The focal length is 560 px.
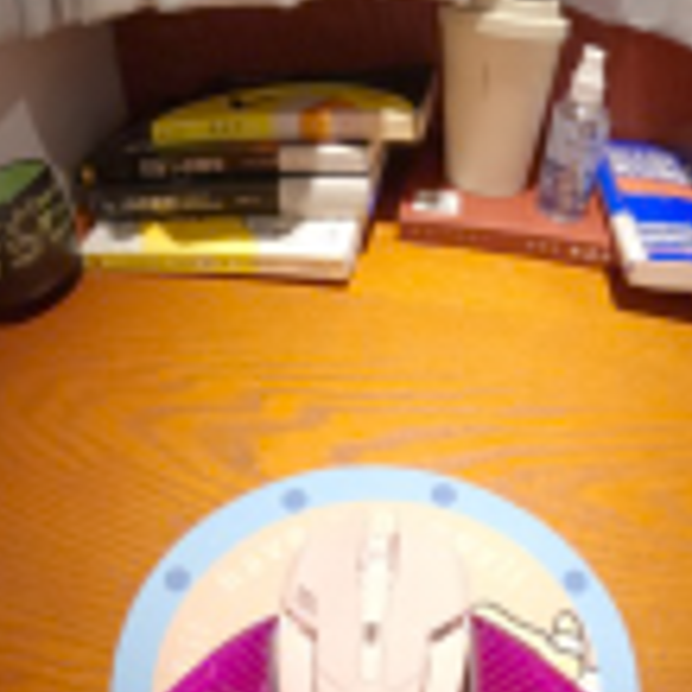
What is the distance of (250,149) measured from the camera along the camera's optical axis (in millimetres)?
378

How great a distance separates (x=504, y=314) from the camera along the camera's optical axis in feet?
1.143

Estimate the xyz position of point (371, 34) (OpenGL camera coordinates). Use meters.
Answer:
(0.020, 0.282, -0.444)

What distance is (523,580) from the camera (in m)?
0.218

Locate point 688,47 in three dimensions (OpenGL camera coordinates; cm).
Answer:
(30.2, 28.1, -37.2)

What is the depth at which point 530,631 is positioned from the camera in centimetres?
20.0

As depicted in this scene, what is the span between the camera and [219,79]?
0.489m

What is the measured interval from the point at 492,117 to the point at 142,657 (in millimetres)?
388

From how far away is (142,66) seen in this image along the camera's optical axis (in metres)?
0.495

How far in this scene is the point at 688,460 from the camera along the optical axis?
26.0 centimetres

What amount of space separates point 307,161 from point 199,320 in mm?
130

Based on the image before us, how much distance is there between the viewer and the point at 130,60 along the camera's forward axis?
492mm

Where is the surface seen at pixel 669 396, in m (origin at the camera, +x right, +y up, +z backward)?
(0.194, -0.026, -0.293)

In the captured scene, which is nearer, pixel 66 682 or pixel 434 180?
pixel 66 682

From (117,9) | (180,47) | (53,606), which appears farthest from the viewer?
(180,47)

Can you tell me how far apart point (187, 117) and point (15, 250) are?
0.165m

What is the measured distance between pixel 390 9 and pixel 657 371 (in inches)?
14.49

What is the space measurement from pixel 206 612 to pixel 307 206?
26.7cm

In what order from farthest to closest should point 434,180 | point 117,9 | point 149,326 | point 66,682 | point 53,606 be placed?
point 434,180, point 149,326, point 117,9, point 53,606, point 66,682

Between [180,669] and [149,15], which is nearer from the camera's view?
[180,669]

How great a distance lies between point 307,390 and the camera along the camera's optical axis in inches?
12.03

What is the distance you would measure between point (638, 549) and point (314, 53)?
471 mm
